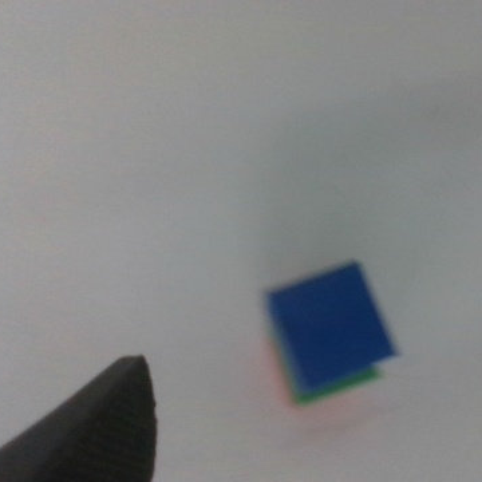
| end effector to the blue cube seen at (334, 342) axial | 0.138 m |
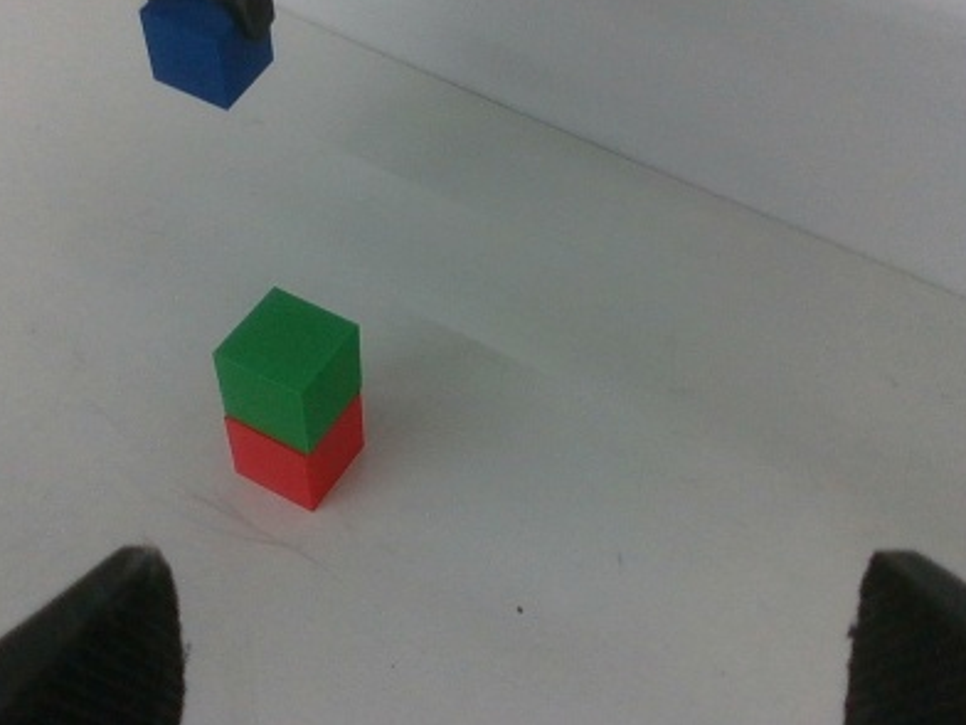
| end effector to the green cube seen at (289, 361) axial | 0.380 m |
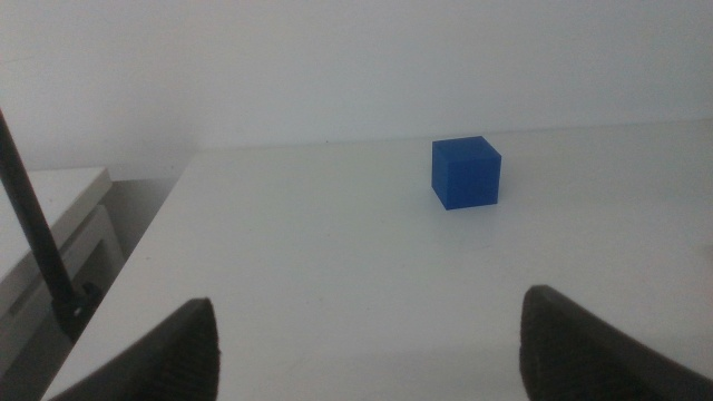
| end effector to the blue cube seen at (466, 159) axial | 0.341 m |
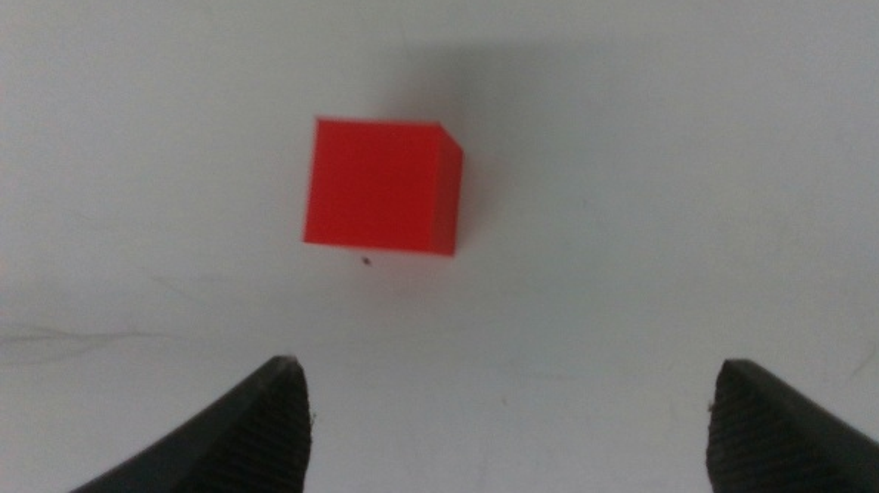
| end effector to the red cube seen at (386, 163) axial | 0.147 m |
